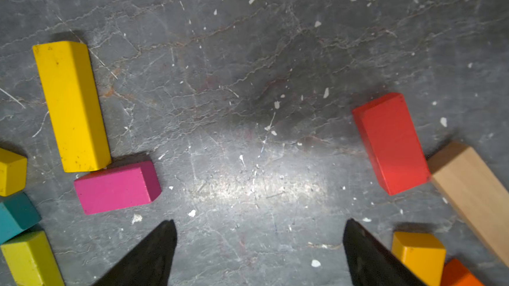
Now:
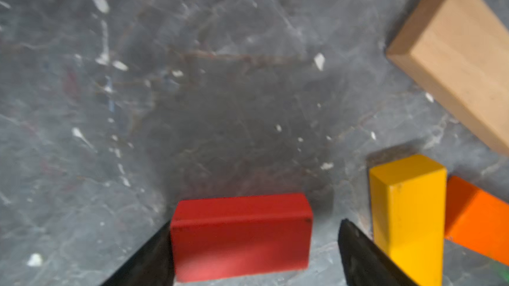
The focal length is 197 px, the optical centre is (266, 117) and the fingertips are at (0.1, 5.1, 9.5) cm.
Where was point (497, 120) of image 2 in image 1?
[486, 230]
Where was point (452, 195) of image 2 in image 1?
[450, 271]
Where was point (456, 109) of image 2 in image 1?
[460, 214]
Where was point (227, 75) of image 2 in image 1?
[324, 152]
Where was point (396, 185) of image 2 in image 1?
[409, 247]
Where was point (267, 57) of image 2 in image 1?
[348, 149]
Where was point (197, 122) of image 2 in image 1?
[300, 170]
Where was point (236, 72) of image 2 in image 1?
[329, 152]
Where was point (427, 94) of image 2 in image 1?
[443, 198]
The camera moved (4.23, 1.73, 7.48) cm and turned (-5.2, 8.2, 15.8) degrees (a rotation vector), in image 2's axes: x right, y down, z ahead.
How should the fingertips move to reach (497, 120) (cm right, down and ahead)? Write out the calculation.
In image 1: (486, 230)
Lens distortion: small
Without the rotation = (486, 230) rotated by (5.2, -8.2, -15.8) degrees = (442, 145)
Parallax in x = 442 − 497 = -55 px
Pixels from centre = 442 − 266 = 176 px
Depth = (focal length × move right − pixels from centre × move ahead) / parallax = (197 × 4.23 − 176 × 7.48) / (-55) = (833.31 − 1316.48) / (-55) = -483.17 / (-55) = 8.8 cm
Right of the camera = (x − centre x) × depth / focal length = (497 − 266) × 8.8 / 197 = 10.3 cm
Down from the camera = (y − centre y) × depth / focal length = (120 − 117) × 8.8 / 197 = 0.1 cm
Offset = (right, down, depth) − fingertips = (10.3, 0.1, 8.8) − (0.1, 5.1, 9.5) = (10.2, -5.0, -0.7) cm
Between the fingers? no
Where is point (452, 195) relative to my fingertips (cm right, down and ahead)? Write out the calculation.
In image 1: (450, 271)
Lens distortion: small
Without the rotation = (450, 271) rotated by (5.2, -8.2, -15.8) degrees = (422, 187)
Parallax in x = 422 − 452 = -30 px
Pixels from centre = 422 − 266 = 156 px
Depth = (focal length × move right − pixels from centre × move ahead) / parallax = (197 × 4.23 − 156 × 7.48) / (-30) = (833.31 − 1166.88) / (-30) = -333.57 / (-30) = 11.1 cm
Right of the camera ≈ 10.5 cm
Down from the camera ≈ 4.2 cm
Offset = (right, down, depth) − fingertips = (10.5, 4.2, 11.1) − (0.1, 5.1, 9.5) = (10.4, -0.9, 1.6) cm
Between the fingers? no
